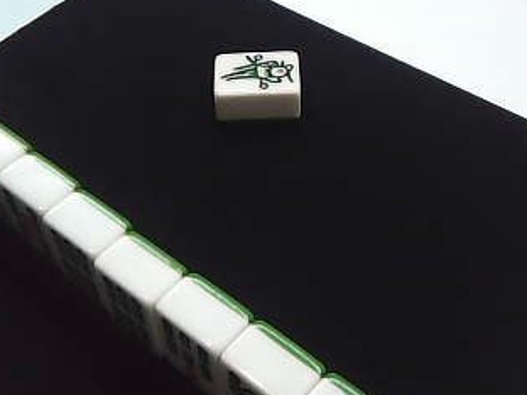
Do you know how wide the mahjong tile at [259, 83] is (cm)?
~4.5 centimetres

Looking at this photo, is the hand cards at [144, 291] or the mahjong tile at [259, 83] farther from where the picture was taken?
the mahjong tile

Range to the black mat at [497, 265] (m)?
~0.340 metres

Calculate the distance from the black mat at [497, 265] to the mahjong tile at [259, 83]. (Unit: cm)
~14.6 centimetres

